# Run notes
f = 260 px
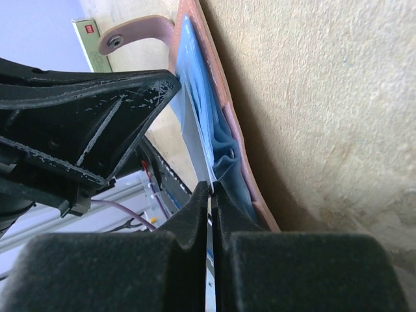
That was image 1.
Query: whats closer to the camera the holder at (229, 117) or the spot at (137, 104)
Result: The holder at (229, 117)
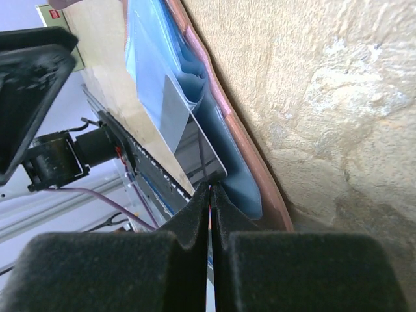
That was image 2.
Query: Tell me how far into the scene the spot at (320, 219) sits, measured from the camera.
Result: About 96 mm
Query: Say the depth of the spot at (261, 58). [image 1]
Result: About 95 mm
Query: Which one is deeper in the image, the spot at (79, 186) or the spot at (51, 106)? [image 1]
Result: The spot at (79, 186)
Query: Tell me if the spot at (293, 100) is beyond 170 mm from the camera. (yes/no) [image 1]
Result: No
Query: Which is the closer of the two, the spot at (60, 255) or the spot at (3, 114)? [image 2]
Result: The spot at (60, 255)
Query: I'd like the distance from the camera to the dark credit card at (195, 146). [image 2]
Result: About 143 mm
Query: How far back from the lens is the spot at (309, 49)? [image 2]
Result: About 70 mm
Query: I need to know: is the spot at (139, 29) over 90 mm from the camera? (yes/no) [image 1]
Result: Yes
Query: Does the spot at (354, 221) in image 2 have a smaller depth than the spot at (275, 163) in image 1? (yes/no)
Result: Yes
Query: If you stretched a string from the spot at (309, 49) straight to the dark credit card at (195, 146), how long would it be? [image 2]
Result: About 84 mm
